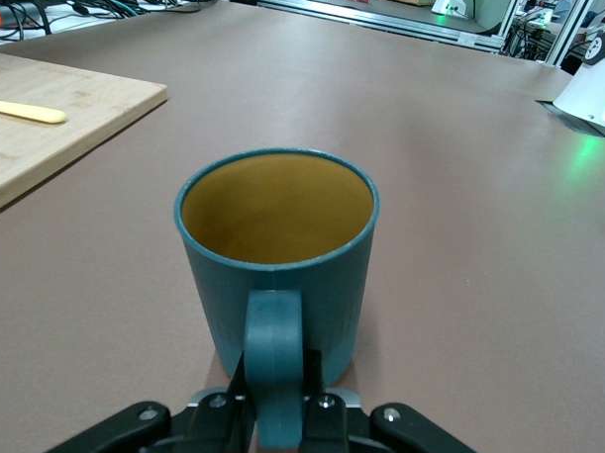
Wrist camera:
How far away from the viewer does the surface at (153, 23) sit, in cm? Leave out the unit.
86.7

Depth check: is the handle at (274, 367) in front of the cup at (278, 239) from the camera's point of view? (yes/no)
yes

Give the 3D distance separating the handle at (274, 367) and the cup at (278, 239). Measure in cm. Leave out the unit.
8.6

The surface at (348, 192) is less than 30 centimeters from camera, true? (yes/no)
yes

